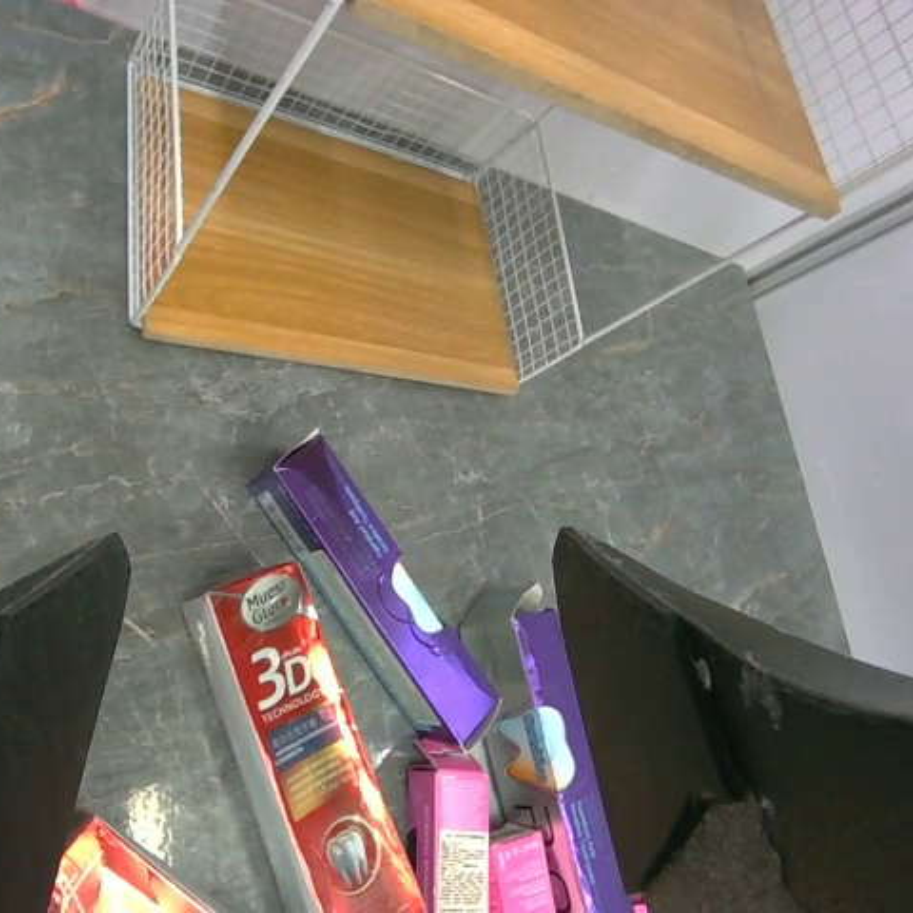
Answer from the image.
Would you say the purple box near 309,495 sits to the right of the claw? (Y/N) N
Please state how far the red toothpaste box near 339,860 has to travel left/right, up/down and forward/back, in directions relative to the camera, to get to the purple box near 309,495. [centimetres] left: 1.7 cm, up: 17.6 cm, forward: 4.6 cm
